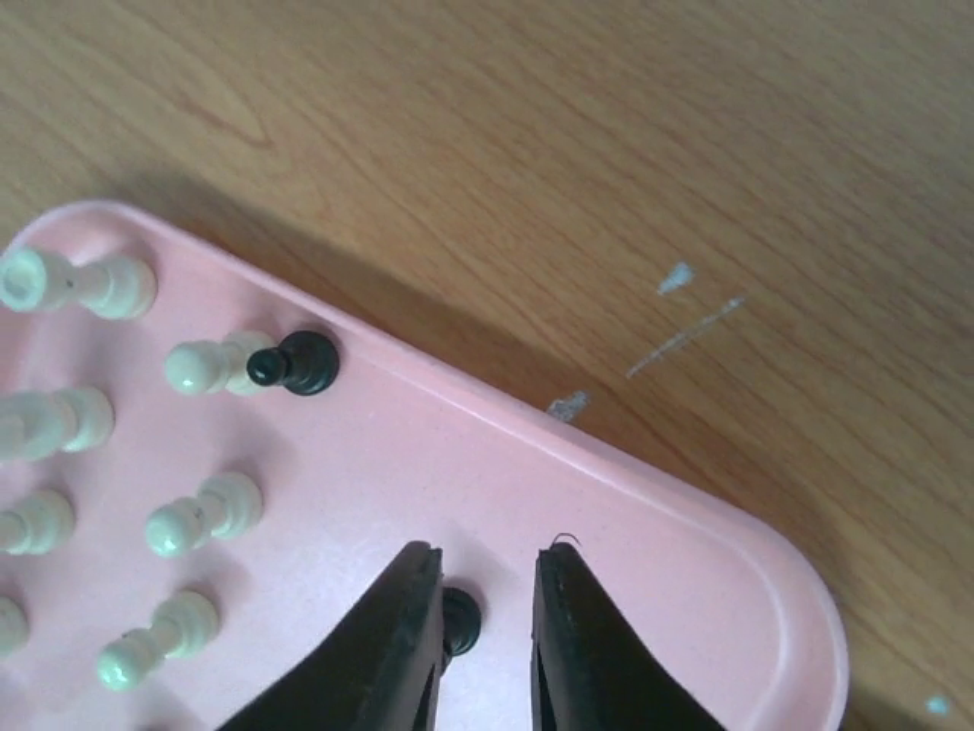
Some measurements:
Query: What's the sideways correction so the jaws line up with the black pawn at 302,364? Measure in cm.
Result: From here, 4 cm to the left.
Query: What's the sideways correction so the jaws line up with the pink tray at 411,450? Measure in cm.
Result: From here, 2 cm to the left.
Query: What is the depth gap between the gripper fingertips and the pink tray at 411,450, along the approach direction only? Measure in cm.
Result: That'd be 5 cm.
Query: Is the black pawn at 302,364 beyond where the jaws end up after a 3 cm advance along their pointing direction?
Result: Yes.
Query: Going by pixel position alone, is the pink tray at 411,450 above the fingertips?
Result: Yes.
